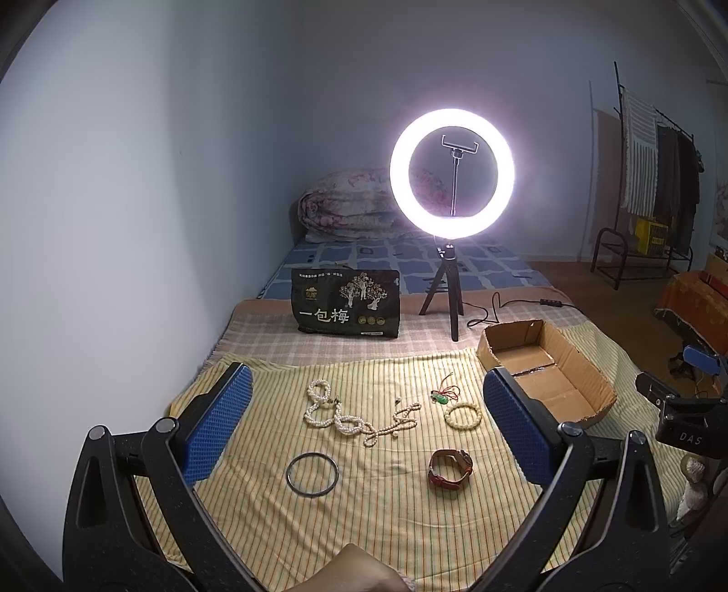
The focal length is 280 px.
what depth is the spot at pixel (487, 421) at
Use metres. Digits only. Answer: 0.376
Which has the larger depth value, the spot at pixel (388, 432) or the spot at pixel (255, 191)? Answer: spot at pixel (255, 191)
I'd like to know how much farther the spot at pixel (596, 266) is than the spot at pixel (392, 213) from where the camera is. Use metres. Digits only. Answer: 0.443
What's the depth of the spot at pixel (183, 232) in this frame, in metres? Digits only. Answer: 0.473
